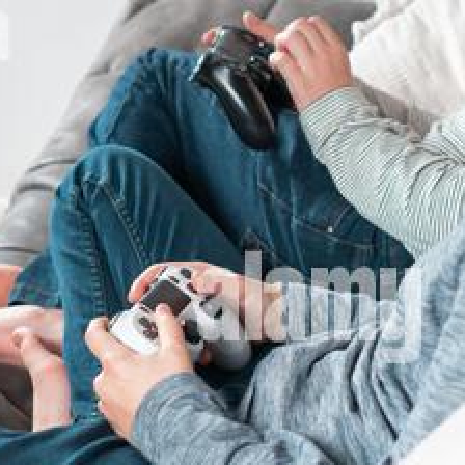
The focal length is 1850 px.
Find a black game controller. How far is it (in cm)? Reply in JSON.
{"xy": [243, 84], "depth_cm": 197.5}
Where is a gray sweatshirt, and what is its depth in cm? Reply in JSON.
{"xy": [449, 324], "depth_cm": 145.3}
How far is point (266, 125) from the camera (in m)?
1.98
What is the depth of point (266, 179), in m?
1.99
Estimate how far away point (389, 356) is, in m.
1.59
